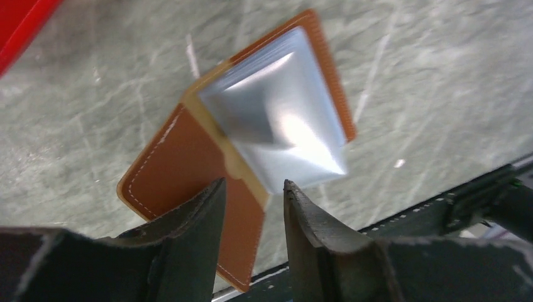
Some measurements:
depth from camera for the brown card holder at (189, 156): around 13.6 cm
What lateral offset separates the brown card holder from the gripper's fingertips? 3.2 cm to the left
